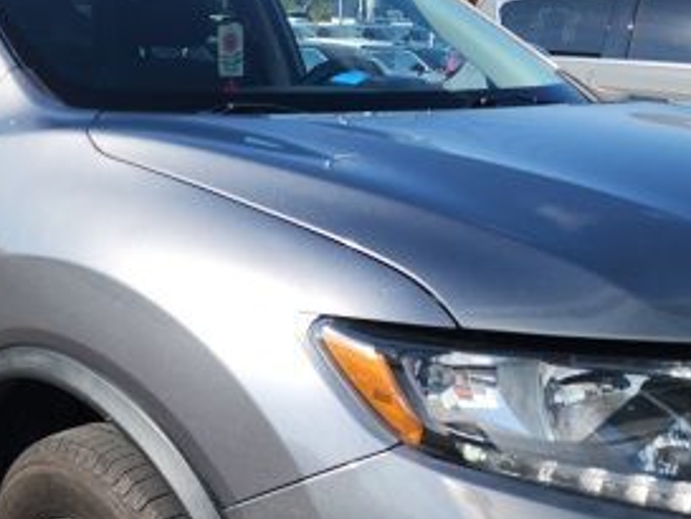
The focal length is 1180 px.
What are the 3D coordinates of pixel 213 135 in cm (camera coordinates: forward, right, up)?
(193, -21, 20)

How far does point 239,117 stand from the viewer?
212 centimetres

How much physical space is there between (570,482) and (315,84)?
1.37 meters

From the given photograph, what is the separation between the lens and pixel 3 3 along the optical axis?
230 cm

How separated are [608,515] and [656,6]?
248 inches

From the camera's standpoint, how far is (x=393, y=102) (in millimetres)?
2424

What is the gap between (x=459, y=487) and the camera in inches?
52.6

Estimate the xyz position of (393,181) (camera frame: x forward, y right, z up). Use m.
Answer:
(1.71, 0.07, 0.11)

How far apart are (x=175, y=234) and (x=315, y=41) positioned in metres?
1.30

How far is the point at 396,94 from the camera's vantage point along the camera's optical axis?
8.15 feet

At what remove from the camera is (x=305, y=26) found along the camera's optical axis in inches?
116

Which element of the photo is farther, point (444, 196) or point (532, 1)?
point (532, 1)

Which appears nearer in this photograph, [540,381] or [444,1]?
[540,381]

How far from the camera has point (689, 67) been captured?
6.86m

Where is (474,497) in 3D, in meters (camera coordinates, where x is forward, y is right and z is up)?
(1.33, 0.15, -0.27)

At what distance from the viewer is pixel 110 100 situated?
2.15m

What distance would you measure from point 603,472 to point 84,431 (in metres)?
0.81

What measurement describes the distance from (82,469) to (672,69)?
19.4ft

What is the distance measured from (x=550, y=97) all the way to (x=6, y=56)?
48.1 inches

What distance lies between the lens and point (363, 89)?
249cm

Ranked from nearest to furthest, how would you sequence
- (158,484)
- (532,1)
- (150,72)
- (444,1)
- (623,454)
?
(623,454) → (158,484) → (150,72) → (444,1) → (532,1)

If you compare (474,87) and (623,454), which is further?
(474,87)

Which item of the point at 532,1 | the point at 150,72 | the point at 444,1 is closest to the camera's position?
the point at 150,72
